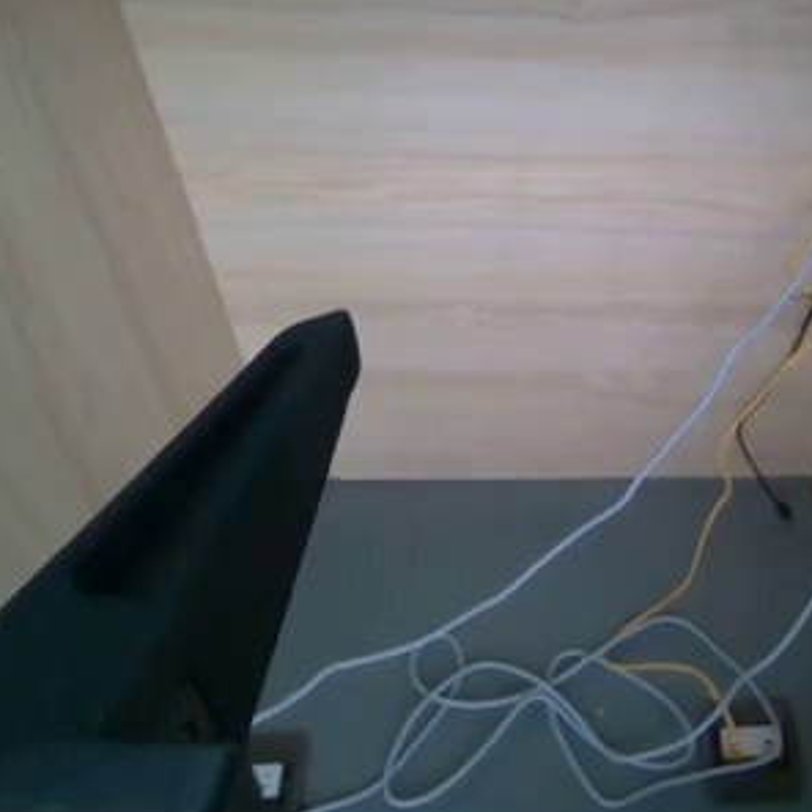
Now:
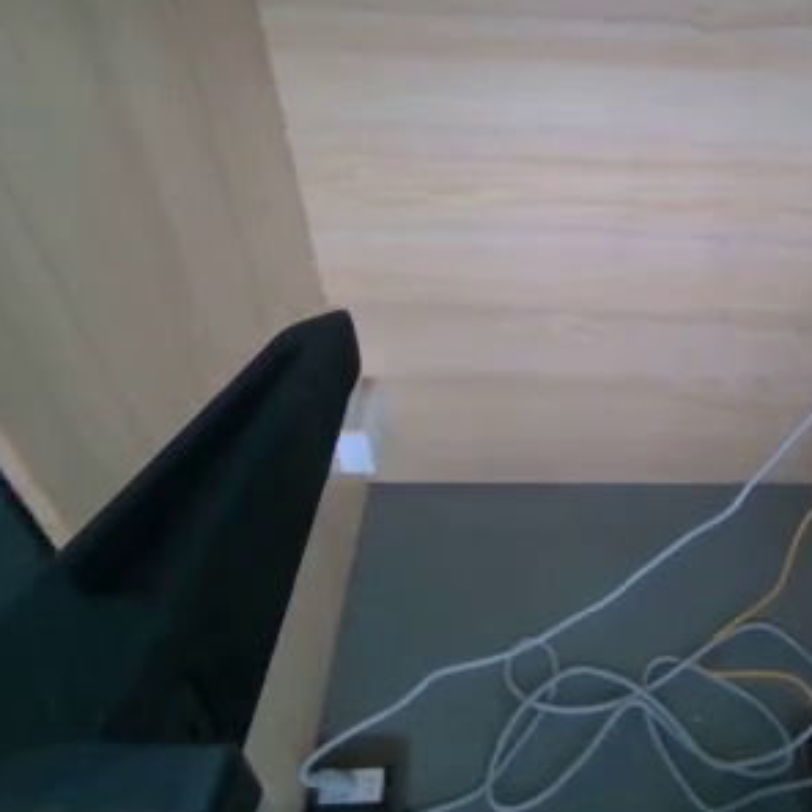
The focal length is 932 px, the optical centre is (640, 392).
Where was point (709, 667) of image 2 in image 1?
[614, 661]
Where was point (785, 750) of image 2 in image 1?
[686, 741]
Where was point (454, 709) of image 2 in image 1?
[355, 702]
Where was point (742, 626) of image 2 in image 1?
[651, 620]
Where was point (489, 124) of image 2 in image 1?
[365, 118]
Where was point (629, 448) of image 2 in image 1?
[543, 443]
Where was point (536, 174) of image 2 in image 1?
[417, 167]
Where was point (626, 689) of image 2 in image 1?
[530, 684]
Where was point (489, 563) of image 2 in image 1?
[401, 558]
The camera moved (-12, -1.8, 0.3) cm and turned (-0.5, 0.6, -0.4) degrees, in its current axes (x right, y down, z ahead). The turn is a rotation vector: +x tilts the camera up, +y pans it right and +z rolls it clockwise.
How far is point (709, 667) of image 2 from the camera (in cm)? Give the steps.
In image 1: (614, 661)
Lens distortion: small
Corrected for the turn = (614, 661) rotated by (0.5, -0.6, 0.4) degrees = (602, 652)
Parallax in x = 602 - 709 = -107 px
Pixels from centre = 602 - 640 = -38 px
Depth = (focal length · move right - pixels from centre · move ahead) / parallax = (932 · (-12) - (-38) · 0.3) / (-107) = (-11184 - (-11.4)) / (-107) = -11172.6 / (-107) = 104.4 cm
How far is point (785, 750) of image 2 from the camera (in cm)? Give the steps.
In image 1: (686, 741)
Lens distortion: small
Corrected for the turn = (686, 741) rotated by (0.5, -0.6, 0.4) degrees = (674, 732)
Parallax in x = 674 - 785 = -111 px
Pixels from centre = 674 - 640 = 34 px
Depth = (focal length · move right - pixels from centre · move ahead) / parallax = (932 · (-12) - 34 · 0.3) / (-111) = (-11184 - 10.2) / (-111) = -11194.2 / (-111) = 100.8 cm
